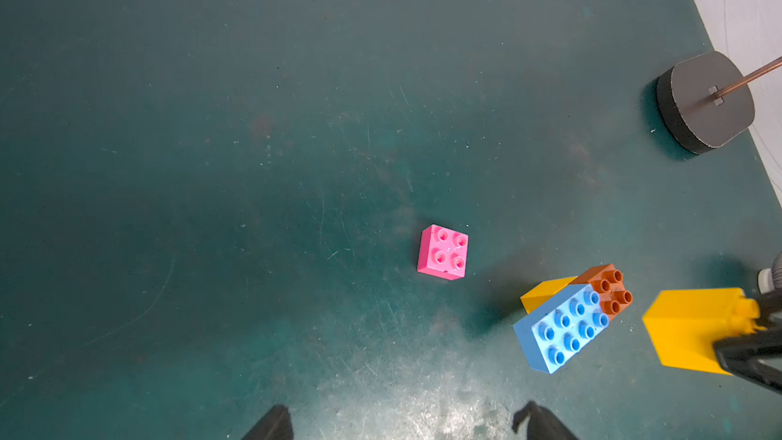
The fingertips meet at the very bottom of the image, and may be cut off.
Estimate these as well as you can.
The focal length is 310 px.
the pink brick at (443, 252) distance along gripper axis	14 centimeters
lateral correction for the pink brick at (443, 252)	right
